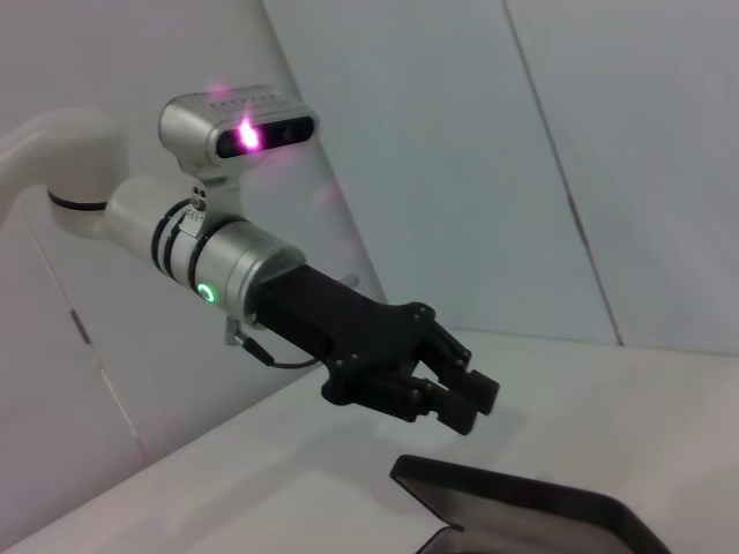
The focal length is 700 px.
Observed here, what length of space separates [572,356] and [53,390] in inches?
22.12

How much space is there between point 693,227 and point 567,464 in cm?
20.7

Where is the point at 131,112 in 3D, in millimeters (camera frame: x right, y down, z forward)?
(-291, -196, 832)

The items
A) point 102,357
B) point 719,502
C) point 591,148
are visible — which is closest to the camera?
point 719,502

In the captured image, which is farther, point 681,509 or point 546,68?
point 546,68

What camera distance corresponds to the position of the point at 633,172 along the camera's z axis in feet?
1.86

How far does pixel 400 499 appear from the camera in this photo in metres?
0.55

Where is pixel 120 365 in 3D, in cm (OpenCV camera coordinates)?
(-30.2, 10.2, 82.7)

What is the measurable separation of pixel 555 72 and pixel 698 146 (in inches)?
5.24

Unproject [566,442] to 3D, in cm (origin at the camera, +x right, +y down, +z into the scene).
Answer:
(14.5, 12.6, 54.0)

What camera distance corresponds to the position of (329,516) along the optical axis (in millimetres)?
571

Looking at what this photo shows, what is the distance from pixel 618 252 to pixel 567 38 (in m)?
0.18

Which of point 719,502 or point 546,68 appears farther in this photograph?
point 546,68

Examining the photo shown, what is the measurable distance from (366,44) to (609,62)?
1.043 ft

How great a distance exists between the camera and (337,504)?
1.913 ft

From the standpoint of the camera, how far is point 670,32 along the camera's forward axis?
0.49 meters

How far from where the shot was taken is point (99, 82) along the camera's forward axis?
812 mm

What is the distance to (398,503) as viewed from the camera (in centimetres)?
54.8

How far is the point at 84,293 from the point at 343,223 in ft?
1.14

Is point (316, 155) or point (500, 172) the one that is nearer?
point (500, 172)

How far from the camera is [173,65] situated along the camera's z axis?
2.813 feet

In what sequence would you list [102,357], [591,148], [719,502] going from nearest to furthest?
[719,502] < [591,148] < [102,357]

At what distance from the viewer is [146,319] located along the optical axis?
844mm
